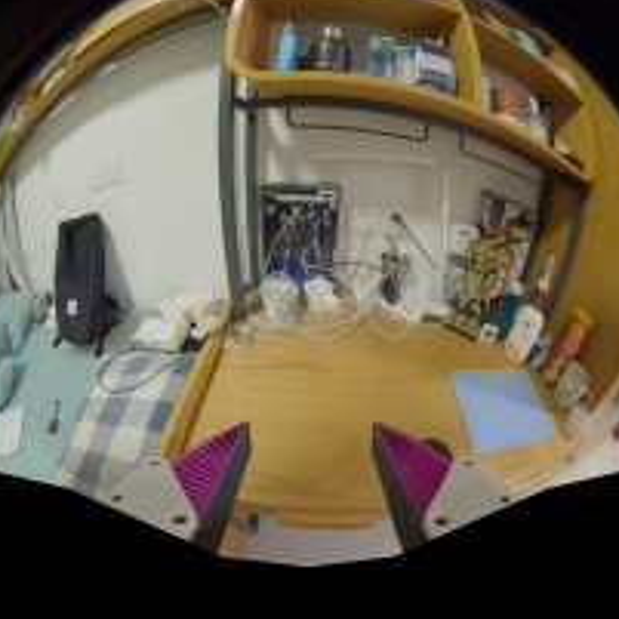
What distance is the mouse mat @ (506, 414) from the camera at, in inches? The mouse mat @ (506, 414) is at a depth of 16.6 in.
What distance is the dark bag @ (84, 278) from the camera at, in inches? The dark bag @ (84, 278) is at a depth of 27.4 in.
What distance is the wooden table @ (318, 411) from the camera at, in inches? The wooden table @ (318, 411) is at a depth of 17.9 in.
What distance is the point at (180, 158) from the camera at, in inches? The point at (180, 158) is at a depth of 24.6 in.
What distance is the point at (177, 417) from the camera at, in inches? The point at (177, 417) is at a depth of 14.9 in.
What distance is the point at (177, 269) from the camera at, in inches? The point at (177, 269) is at a depth of 33.1 in.
